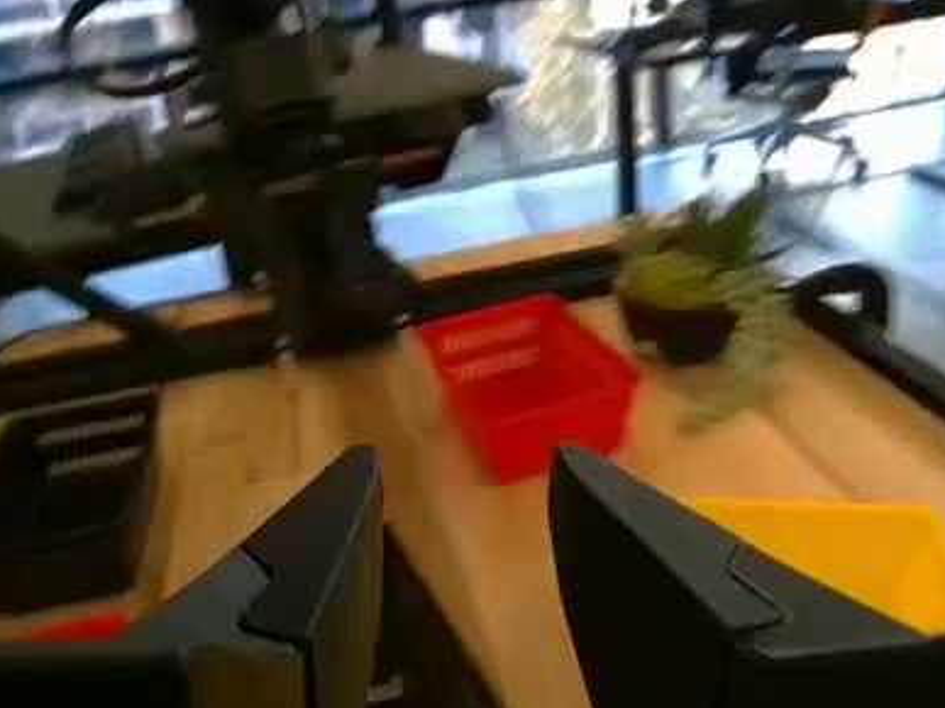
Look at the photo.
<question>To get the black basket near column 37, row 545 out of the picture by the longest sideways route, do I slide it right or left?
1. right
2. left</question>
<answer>1</answer>
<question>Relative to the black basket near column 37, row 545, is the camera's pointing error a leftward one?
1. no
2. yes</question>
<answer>1</answer>
